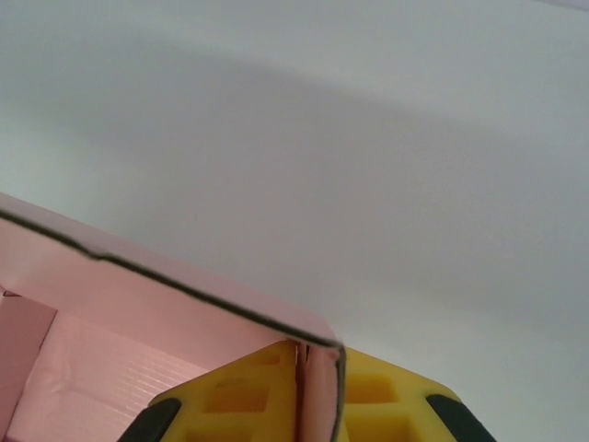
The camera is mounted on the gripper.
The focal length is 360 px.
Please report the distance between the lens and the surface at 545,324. about 220 millimeters
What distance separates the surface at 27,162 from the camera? about 256 millimeters
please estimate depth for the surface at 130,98 about 275 millimeters
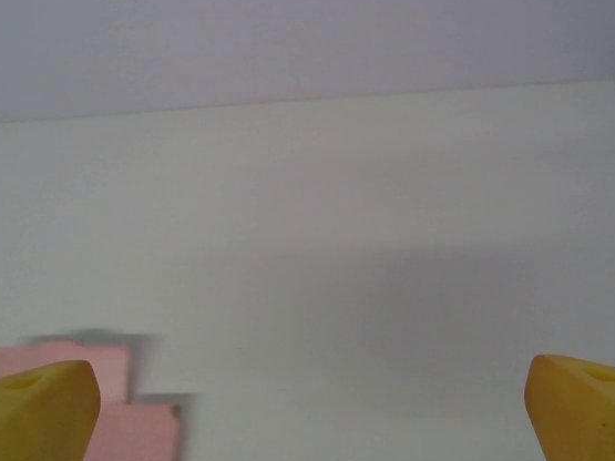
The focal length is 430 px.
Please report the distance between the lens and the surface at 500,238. about 321 millimeters
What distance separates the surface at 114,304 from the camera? about 316 millimeters
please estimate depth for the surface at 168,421 about 259 millimeters
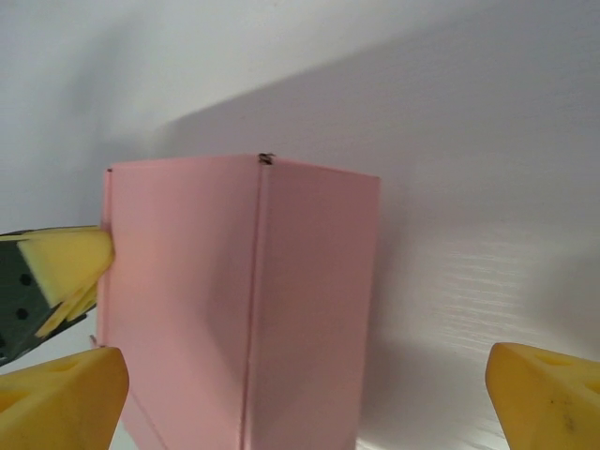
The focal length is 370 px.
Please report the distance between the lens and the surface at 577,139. about 97 millimeters
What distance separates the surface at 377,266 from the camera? about 135 millimeters
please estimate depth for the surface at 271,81 about 168 millimeters
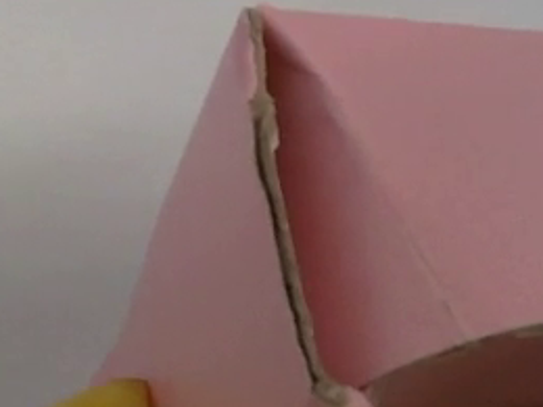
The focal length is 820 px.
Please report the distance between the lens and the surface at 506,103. about 87 millimeters
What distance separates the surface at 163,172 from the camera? about 203 millimeters
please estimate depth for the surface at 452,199 about 73 millimeters
